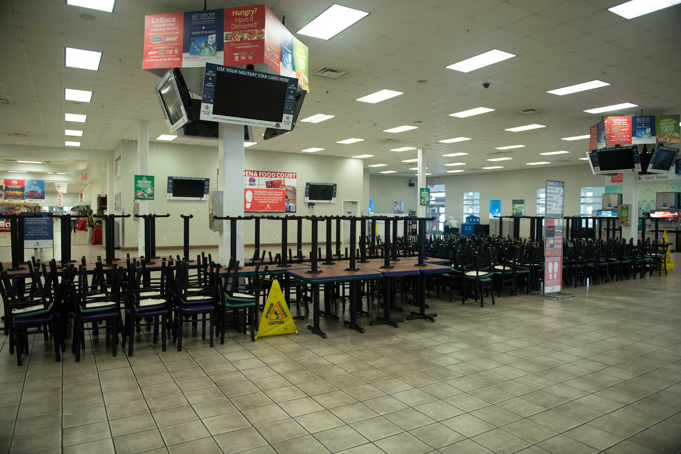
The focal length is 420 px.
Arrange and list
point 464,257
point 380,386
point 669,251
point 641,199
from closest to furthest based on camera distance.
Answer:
point 380,386
point 464,257
point 669,251
point 641,199

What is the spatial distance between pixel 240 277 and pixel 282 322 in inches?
38.9

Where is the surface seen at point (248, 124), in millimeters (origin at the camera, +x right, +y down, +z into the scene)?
(-1218, -1355, 5512)

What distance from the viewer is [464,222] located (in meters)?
26.8

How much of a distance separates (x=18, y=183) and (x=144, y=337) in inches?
1092

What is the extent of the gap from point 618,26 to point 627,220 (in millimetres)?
9269

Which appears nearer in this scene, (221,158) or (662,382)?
(662,382)

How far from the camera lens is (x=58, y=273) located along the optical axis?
543cm

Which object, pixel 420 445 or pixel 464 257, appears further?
pixel 464 257

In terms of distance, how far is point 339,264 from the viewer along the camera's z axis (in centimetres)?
651

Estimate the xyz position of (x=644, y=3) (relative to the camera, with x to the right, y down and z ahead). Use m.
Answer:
(3.68, -2.70, 5.05)

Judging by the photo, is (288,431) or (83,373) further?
(83,373)

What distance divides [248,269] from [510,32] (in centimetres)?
499

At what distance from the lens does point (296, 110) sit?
6102mm

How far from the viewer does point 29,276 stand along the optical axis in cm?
534

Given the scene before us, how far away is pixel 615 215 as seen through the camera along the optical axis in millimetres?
17516

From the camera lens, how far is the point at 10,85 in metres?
8.11

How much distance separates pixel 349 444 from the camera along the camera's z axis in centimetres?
284

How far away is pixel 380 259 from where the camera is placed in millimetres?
7676

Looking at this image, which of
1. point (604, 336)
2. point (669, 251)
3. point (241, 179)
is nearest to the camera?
point (604, 336)

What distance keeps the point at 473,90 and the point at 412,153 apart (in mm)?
9026

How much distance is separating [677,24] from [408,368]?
5.70 metres

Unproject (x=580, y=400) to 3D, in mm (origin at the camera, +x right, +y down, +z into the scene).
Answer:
(2060, 1486, 3580)
